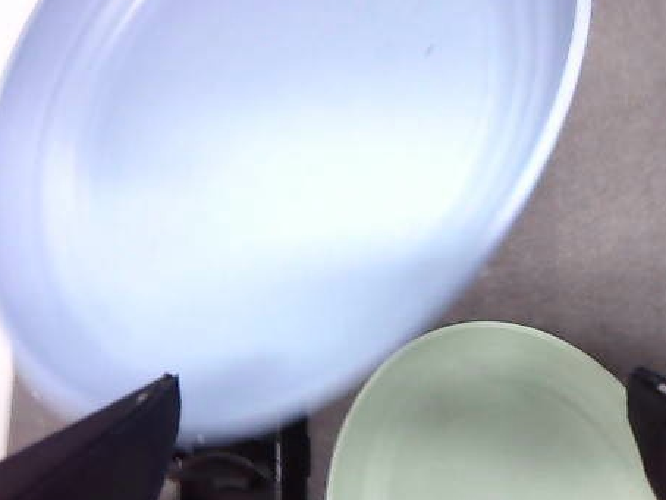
toward the blue plate at column 279, row 156, the camera-relative depth direction for the green plate at column 498, row 480: closer
The sideways direction that takes the gripper toward the blue plate at column 279, row 156 is left.
Relative to the green plate at column 498, row 480, the blue plate at column 279, row 156 is on the left in the image.
In image terms, the vertical direction the blue plate at column 279, row 156 must move to reach the green plate at column 498, row 480 is down.
